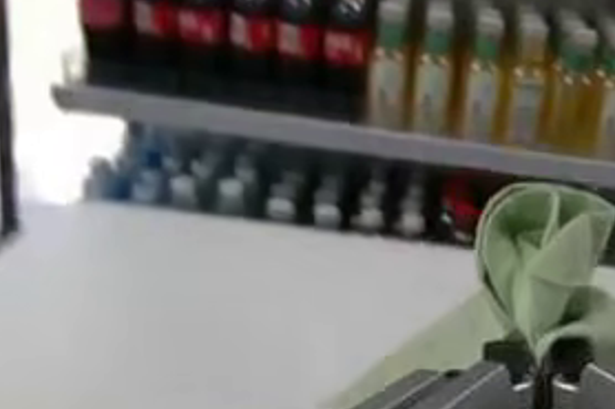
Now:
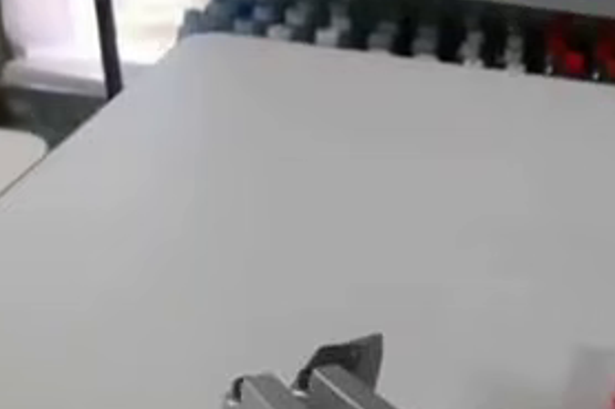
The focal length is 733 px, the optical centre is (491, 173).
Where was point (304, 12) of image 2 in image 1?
[210, 163]
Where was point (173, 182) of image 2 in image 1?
[13, 351]
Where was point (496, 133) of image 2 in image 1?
[340, 298]
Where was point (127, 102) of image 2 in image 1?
out of view
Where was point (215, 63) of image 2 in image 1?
[84, 230]
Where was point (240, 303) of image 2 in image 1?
out of view
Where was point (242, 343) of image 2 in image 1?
out of view
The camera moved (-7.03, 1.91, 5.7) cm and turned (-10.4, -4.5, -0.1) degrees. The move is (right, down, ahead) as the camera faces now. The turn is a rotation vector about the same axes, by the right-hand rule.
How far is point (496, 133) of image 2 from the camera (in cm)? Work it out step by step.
Same point in image 1: (340, 298)
Lens distortion: small
With the camera's turn undone = (340, 298) rotated by (10.4, 4.5, 0.1) degrees = (401, 163)
Shift in x = 401 - 496 = -95 px
Pixels from centre = 401 - 491 = -90 px
Depth = (focal length * move right - pixels from centre * move ahead) / shift = (733 * (-7.03) - (-90) * 5.7) / (-95) = (-5152.99 - (-513)) / (-95) = -4639.99 / (-95) = 48.8 cm
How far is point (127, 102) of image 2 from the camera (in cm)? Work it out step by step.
Same point in image 1: out of view, so can't triangulate
Depth by eye ≈ 46.0 cm
